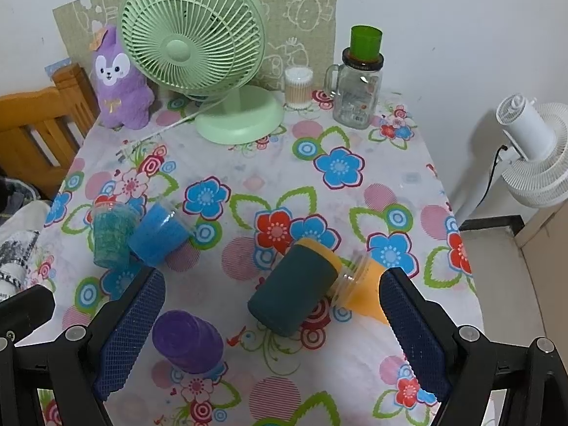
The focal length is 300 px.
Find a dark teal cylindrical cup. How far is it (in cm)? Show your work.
Pixel: (292, 290)
Edge pixels: (270, 273), (315, 308)
Size in pixels = √((315 − 270)² + (308 − 273)²) = 57 px
Actual size ≈ 6.4 cm
Depth = focal length × actual size ÷ size in pixels = 300 × 6.4 ÷ 57 = 33.7 cm
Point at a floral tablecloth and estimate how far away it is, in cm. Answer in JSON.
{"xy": [371, 192], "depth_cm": 45.5}
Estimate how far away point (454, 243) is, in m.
0.388
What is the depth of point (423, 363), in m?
0.071
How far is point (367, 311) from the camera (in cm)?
30.7
